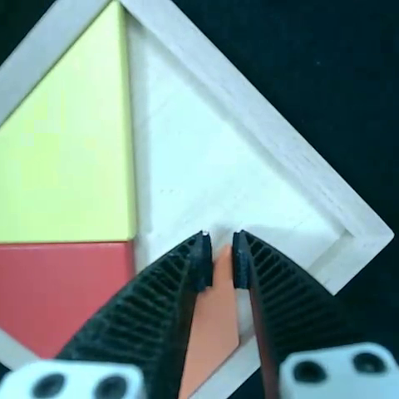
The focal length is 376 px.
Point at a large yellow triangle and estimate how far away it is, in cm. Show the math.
Position in the image: (55, 159)
Endpoints: (1, 126), (128, 122)
Span in the image = √((128 − 1)² + (126 − 122)²) = 127 px
Real span ≈ 3.9 cm
Distance = focal length × real span ÷ span in the image = 376 × 3.9 ÷ 127 = 11.5 cm
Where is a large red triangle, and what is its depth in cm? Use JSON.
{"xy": [47, 292], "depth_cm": 13.2}
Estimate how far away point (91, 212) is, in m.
0.126
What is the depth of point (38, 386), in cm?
7.1
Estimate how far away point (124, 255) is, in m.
0.130
